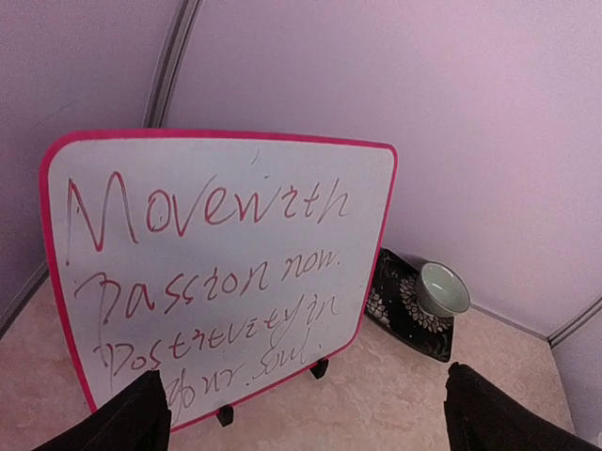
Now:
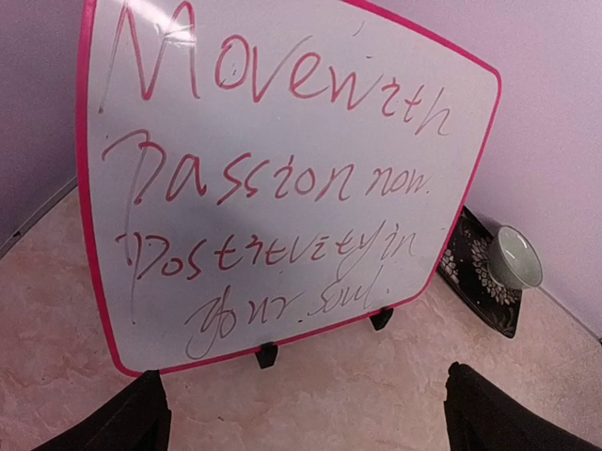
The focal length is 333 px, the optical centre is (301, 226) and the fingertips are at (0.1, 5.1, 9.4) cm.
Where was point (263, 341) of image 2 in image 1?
[220, 405]
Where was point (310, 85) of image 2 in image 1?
[221, 212]
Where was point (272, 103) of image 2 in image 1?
[193, 234]
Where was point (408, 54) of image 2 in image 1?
[301, 162]
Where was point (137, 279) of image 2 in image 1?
[113, 375]
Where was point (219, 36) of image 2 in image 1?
[145, 193]
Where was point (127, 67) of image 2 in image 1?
[81, 229]
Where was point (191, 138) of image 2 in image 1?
[137, 271]
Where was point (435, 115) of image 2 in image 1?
[334, 202]
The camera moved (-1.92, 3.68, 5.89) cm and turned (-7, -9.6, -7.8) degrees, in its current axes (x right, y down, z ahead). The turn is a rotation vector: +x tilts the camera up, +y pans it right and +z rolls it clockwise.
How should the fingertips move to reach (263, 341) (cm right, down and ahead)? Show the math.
In image 1: (220, 405)
Lens distortion: too large to triangulate
Depth ≈ 27.5 cm
Right of the camera ≈ -3.4 cm
Down from the camera ≈ 10.0 cm
Offset = (right, down, depth) - fingertips = (-3.4, 10.0, 27.5) - (0.1, 5.1, 9.4) = (-3.5, 4.9, 18.1) cm
Between the fingers? no
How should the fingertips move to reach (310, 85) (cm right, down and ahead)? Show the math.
In image 1: (221, 212)
Lens distortion: too large to triangulate
Depth ≈ 17.6 cm
Right of the camera ≈ 0.5 cm
Down from the camera ≈ -8.0 cm
Offset = (right, down, depth) - fingertips = (0.5, -8.0, 17.6) - (0.1, 5.1, 9.4) = (0.4, -13.1, 8.2) cm
Between the fingers? no
